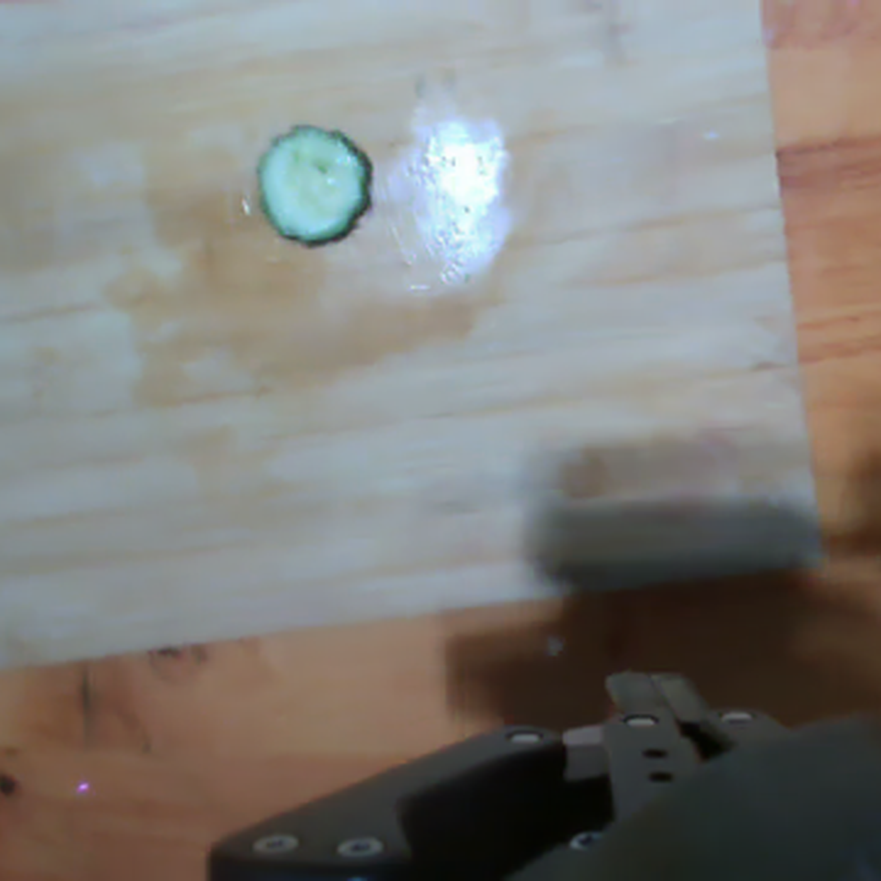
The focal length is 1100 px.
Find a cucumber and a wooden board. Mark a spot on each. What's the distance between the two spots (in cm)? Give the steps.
Cucumber: at (316, 170), depth ≈ 38.6 cm
Wooden board: at (258, 424), depth ≈ 41.4 cm
Gap across the image ≈ 9.2 cm
Depth gap = 41.4 - 38.6 = 2.8 cm
Total distance = sqrt(gap across the image^2 + depth gap^2) = sqrt(9.2^2 + 2.8^2) = 9.6 cm
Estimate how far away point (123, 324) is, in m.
0.411
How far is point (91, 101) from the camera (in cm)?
40.1
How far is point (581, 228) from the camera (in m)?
0.398
